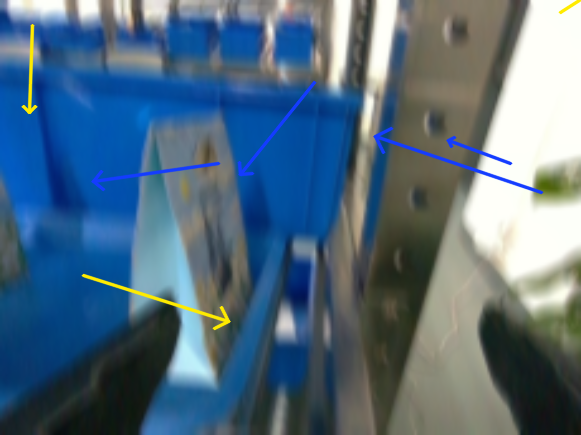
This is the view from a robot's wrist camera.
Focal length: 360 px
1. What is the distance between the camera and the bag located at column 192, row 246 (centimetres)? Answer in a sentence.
I'd estimate 21.0 cm.
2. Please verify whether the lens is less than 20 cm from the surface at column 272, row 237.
nope
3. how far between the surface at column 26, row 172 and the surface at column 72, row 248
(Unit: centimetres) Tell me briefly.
Roughly 10.5 cm.
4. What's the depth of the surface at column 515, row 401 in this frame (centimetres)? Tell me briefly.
Close to 8.6 cm.
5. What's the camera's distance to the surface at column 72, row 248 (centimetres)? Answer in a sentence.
That's 38.7 cm.
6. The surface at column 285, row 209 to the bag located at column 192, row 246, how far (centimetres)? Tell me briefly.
Around 19.9 cm.
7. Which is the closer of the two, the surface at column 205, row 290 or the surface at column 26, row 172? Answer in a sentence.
The surface at column 205, row 290 sits closer.
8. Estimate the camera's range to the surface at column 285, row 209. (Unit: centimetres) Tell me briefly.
Close to 40.2 cm.
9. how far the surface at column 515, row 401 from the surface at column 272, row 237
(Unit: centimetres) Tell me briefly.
Around 31.2 cm, point to point.
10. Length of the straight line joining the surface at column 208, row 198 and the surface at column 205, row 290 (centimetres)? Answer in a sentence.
They're about 6.1 cm apart.
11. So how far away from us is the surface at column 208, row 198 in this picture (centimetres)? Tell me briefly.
Depth: 24.2 cm.
